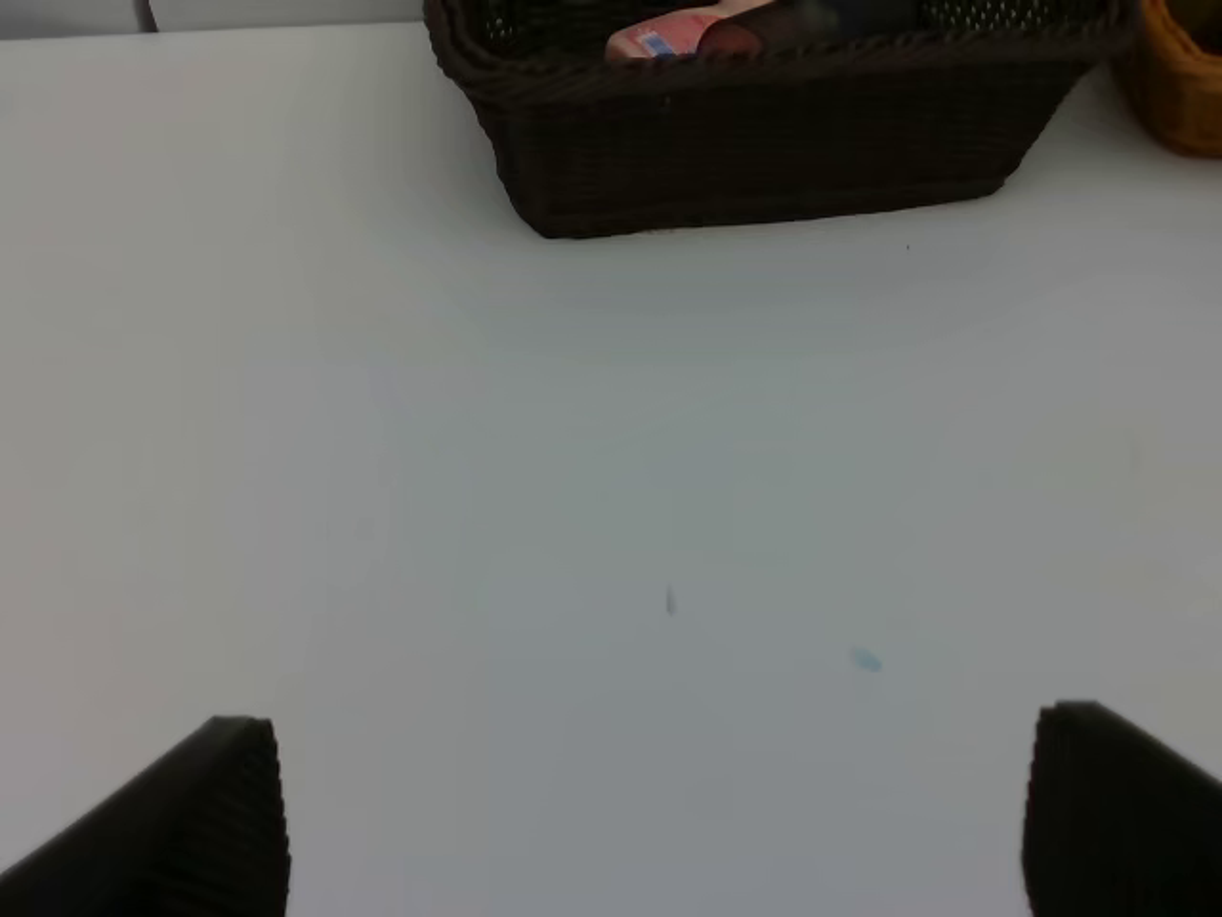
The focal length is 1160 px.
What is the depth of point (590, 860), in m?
0.363
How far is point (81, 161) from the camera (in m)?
0.552
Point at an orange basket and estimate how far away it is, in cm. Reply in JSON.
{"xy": [1169, 77], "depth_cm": 55.2}
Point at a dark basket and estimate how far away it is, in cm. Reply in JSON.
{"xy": [884, 123], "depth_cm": 49.4}
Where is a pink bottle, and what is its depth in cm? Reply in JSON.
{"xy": [663, 37], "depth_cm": 58.0}
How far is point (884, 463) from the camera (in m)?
0.457
